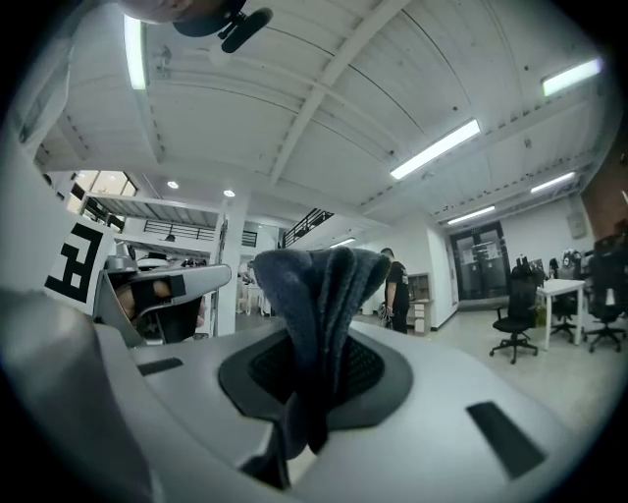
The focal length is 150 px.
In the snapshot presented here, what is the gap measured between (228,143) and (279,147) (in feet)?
2.395

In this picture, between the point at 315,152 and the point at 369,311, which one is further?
the point at 369,311

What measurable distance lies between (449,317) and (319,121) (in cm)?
522.6

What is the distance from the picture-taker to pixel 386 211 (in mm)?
3535

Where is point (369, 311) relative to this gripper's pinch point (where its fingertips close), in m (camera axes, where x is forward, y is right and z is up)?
(3.828, 1.475, -1.782)

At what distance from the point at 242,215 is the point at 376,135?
6.975 ft

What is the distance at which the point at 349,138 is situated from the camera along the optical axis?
1.644 metres

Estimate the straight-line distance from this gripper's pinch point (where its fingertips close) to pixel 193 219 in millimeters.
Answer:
2157

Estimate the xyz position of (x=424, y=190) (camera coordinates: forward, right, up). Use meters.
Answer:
(2.578, 2.194, 1.189)

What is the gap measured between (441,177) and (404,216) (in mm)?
1542

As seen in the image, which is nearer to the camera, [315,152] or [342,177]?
[315,152]

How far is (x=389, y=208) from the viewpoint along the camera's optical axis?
3.379 metres

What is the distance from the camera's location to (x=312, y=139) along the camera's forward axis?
5.515ft

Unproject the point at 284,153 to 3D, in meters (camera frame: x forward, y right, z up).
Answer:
(1.743, -0.446, 1.235)

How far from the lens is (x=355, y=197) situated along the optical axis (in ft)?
9.851

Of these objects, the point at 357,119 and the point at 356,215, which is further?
the point at 356,215

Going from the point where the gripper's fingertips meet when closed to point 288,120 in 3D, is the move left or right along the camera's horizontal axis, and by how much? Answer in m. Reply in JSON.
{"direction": "left", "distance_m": 0.333}

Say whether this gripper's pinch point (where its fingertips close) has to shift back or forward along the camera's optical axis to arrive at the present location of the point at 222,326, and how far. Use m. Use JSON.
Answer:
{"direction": "forward", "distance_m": 1.454}

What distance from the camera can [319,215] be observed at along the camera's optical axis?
212.23 inches

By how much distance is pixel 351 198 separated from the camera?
304.5 centimetres

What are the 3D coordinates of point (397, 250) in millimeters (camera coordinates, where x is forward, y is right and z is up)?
(3679, 2121, -62)

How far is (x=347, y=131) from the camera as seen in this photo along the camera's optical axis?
155.1 cm

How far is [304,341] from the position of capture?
0.077 m

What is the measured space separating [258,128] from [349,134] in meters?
1.142

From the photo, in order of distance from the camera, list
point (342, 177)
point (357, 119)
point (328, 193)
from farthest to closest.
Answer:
point (328, 193)
point (342, 177)
point (357, 119)

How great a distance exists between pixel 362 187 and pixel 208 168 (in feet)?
8.816

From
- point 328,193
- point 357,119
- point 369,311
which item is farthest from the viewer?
point 369,311
